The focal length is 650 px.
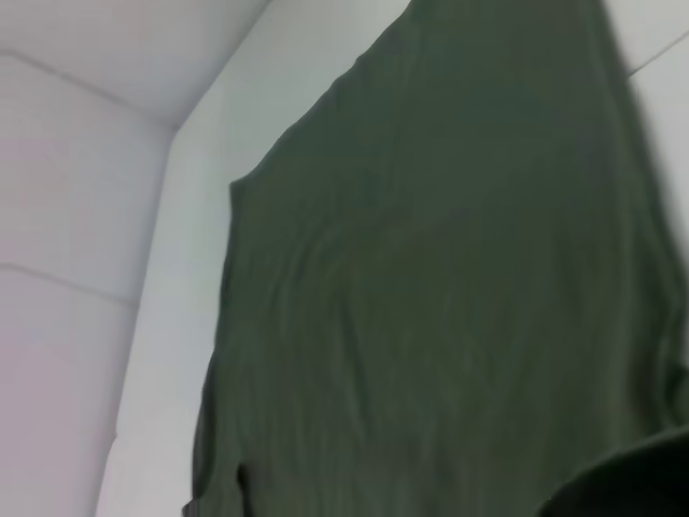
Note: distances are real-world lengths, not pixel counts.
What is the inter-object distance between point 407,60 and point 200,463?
1.387 feet

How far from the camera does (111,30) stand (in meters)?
1.073

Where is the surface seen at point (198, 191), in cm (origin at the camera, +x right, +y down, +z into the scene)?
(-23.2, -10.7, 99.9)

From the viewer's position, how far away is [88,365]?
0.994 m

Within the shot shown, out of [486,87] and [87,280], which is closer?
[486,87]

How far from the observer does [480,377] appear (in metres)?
0.373

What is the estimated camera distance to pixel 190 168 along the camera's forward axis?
1.081 m

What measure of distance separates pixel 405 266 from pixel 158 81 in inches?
33.48

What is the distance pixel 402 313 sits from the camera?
0.456 m

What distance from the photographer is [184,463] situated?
27.57 inches

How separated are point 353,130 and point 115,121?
73.4 cm

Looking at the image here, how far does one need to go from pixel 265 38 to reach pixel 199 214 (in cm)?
28.0

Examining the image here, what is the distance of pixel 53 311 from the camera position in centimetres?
99.6

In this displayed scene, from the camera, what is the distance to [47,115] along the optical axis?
1123 millimetres

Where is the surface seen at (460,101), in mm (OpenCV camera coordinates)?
(81, -119, 487)

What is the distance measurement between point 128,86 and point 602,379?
1078mm

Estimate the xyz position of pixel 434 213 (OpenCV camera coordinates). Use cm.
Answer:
(6.0, -3.4, 46.5)

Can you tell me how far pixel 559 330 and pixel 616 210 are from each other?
6.7cm

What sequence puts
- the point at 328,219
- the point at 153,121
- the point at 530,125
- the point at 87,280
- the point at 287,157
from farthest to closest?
the point at 153,121
the point at 87,280
the point at 287,157
the point at 328,219
the point at 530,125

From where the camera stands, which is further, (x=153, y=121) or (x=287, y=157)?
(x=153, y=121)

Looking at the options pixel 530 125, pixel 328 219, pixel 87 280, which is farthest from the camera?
pixel 87 280

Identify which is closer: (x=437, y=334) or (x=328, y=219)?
(x=437, y=334)

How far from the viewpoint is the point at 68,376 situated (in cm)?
97.0
